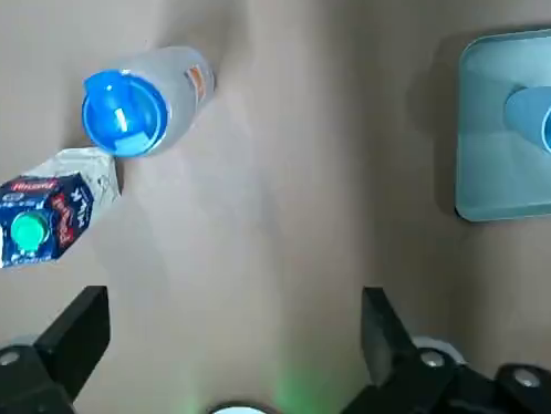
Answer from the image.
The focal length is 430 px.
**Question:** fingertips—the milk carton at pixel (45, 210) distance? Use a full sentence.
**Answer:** From the fingertips, the distance to the milk carton at pixel (45, 210) comes to 31.9 centimetres.

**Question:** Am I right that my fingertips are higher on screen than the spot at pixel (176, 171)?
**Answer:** No.

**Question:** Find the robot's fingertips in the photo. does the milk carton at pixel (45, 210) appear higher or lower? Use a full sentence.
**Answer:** In the photo, the milk carton at pixel (45, 210) appears higher than the robot's fingertips.

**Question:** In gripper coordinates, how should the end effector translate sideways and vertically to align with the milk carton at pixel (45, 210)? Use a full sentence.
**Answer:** To center the milk carton at pixel (45, 210) on the tool axis, the gripper moves 20.1 centimetres left and 3.5 centimetres down.

